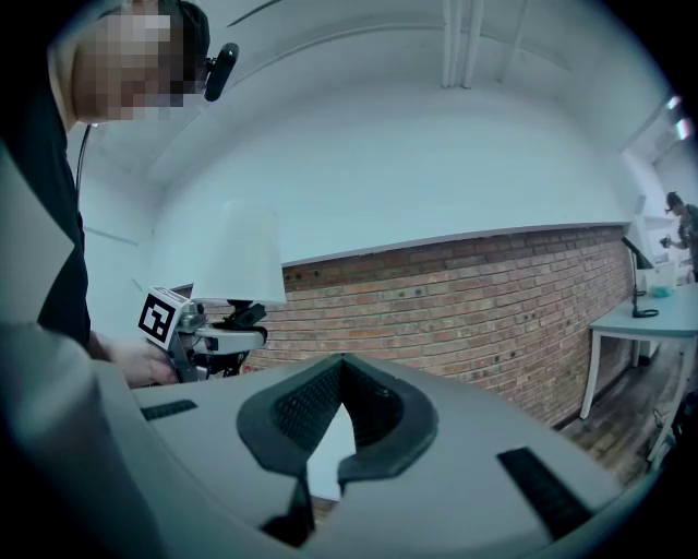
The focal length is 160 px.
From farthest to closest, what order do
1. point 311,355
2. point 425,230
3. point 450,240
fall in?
point 311,355, point 450,240, point 425,230

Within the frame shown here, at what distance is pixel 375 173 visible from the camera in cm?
78.1

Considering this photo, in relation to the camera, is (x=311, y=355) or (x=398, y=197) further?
(x=311, y=355)

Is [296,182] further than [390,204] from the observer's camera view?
Yes

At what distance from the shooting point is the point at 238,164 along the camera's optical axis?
3.532 feet

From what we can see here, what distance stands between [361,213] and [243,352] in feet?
2.381

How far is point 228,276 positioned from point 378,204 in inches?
28.53

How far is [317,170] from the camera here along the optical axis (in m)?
0.862

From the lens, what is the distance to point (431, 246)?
2.607ft

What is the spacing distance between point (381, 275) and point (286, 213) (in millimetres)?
629

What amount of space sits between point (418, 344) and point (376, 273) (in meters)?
0.414

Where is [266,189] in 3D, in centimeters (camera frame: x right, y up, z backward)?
(-53.6, 56.6, -93.4)

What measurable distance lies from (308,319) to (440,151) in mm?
1211

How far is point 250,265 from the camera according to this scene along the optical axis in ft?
0.707

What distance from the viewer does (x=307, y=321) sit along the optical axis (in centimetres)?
89.6

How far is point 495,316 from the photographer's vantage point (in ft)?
2.175

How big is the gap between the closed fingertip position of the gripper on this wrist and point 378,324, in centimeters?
73.8

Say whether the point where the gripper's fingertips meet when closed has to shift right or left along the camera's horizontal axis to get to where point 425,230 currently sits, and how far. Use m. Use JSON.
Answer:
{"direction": "right", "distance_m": 0.352}

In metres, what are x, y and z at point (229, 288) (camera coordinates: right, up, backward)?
(-0.162, -0.017, -0.194)

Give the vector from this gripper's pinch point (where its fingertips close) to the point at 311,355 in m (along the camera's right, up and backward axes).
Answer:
(-0.204, -0.389, -0.753)

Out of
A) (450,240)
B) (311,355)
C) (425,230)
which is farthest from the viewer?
(311,355)

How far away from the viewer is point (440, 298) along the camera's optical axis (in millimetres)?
751

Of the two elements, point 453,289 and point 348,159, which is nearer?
point 453,289

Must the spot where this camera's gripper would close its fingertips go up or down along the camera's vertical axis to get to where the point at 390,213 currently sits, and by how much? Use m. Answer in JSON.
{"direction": "up", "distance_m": 0.349}

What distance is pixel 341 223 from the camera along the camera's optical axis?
78.0 centimetres

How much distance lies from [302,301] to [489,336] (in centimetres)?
102.1

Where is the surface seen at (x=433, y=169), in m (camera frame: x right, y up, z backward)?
(0.440, 0.556, -0.715)
